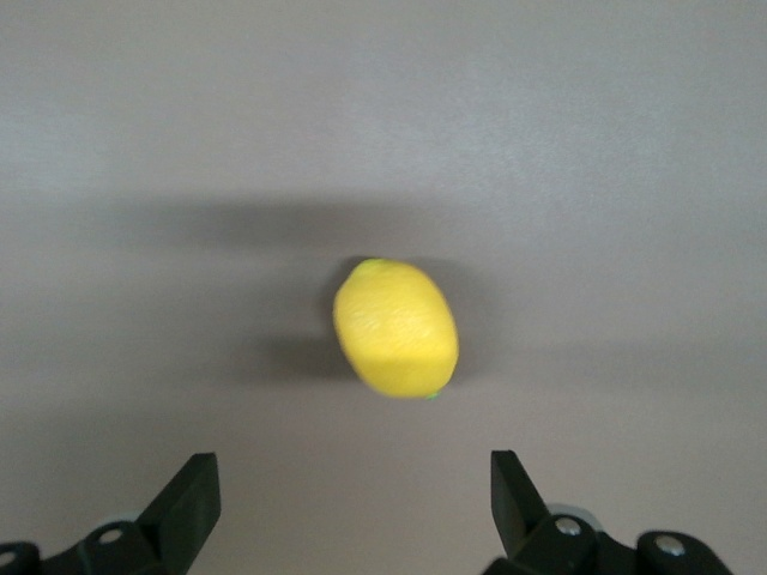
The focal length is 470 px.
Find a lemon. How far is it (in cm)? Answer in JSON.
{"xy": [397, 327], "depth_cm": 24.2}
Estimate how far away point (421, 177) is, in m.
0.27
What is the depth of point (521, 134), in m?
0.27
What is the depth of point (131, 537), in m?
0.10
